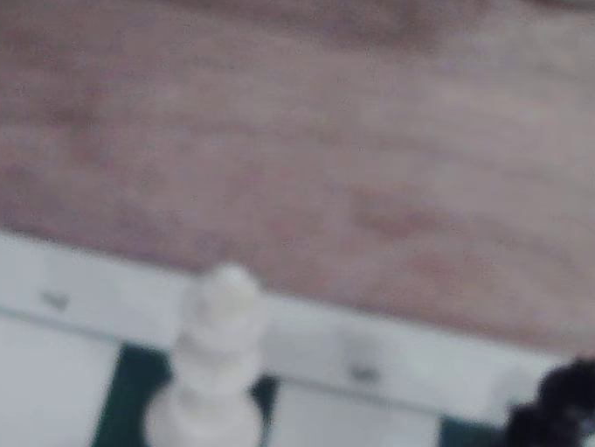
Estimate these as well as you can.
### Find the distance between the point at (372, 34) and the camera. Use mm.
325

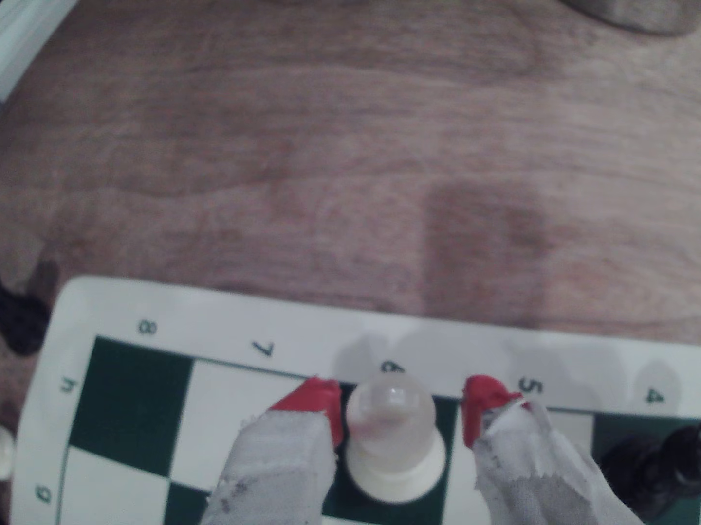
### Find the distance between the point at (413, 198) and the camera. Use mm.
185

